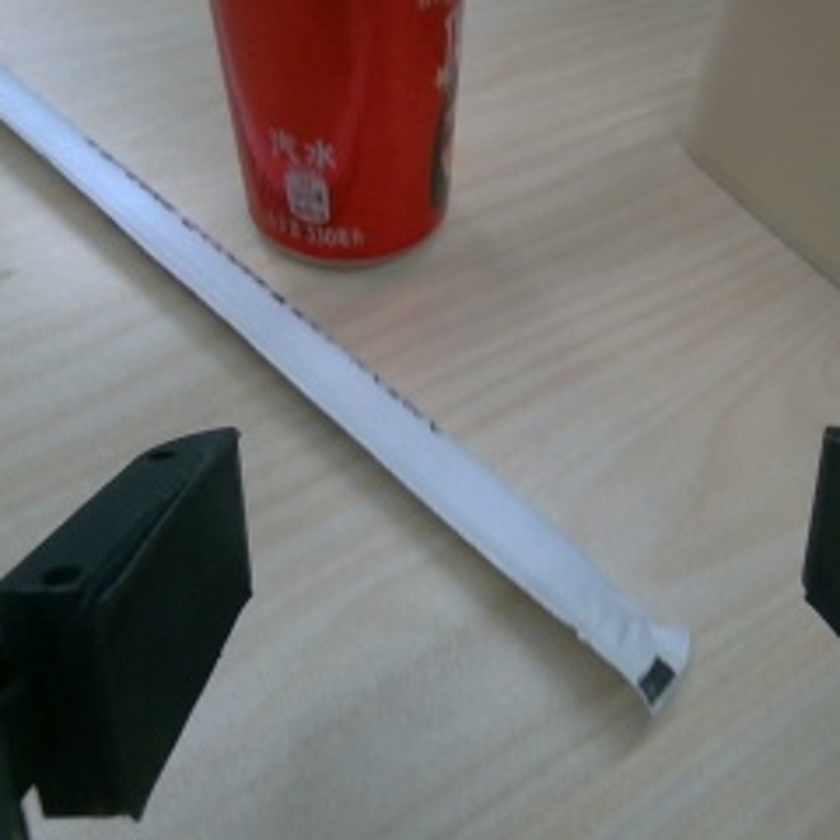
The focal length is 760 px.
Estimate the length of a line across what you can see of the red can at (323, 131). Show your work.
Real size: about 5.1 cm
Opposite edges: (236, 131), (449, 131)
Size in pixels = 449 - 236 = 213 px
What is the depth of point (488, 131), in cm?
24.6
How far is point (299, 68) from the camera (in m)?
0.160
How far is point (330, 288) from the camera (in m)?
0.201
